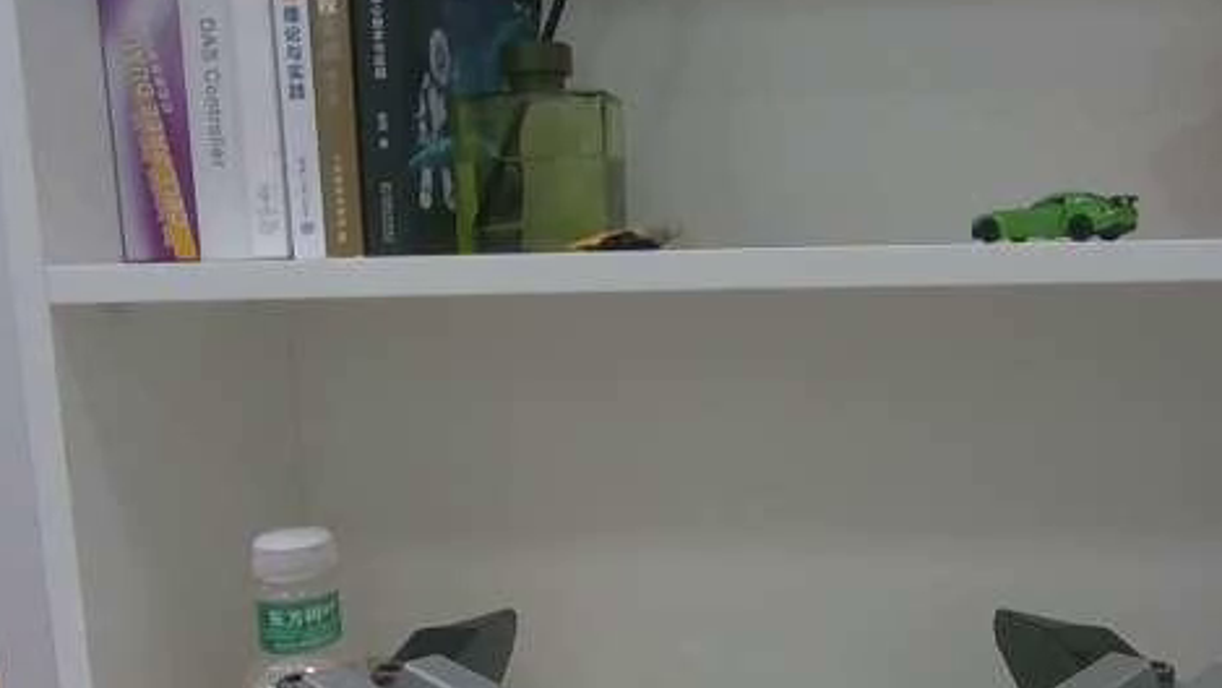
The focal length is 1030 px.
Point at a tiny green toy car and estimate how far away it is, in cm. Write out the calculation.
Pixel: (1079, 217)
Edge pixels: (980, 217), (1137, 217)
Apparent span = 1137 - 980 = 157 px
True span: about 7.5 cm
Distance from the camera = focal length * true span / apparent span = 1030 * 7.5 / 157 = 49.2 cm
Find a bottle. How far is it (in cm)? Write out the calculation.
Pixel: (540, 144)
Edge pixels: (453, 150), (622, 143)
Apparent span = sqrt((622 - 453)^2 + (150 - 143)^2) = 169 px
True span: about 9.5 cm
Distance from the camera = focal length * true span / apparent span = 1030 * 9.5 / 169 = 57.9 cm
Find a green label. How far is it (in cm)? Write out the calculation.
Pixel: (303, 626)
Edge pixels: (258, 631), (340, 619)
Apparent span = sqrt((340 - 258)^2 + (631 - 619)^2) = 83 px
True span: about 4.0 cm
Distance from the camera = focal length * true span / apparent span = 1030 * 4.0 / 83 = 49.6 cm
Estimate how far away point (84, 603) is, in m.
0.506
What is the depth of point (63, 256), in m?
0.495
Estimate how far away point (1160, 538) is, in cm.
69.6
